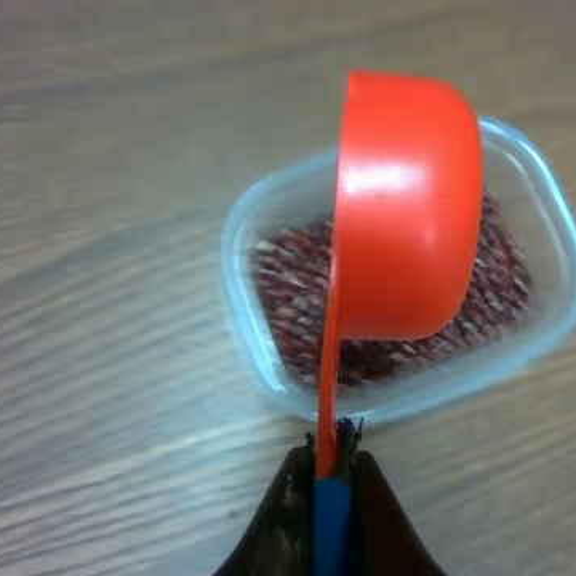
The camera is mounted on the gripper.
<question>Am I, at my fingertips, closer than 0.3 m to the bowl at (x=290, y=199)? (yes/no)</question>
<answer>yes</answer>
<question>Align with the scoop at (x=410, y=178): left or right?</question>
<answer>Relative to my fingers, the scoop at (x=410, y=178) is on my right.</answer>
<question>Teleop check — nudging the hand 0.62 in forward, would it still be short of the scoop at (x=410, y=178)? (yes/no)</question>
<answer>yes</answer>
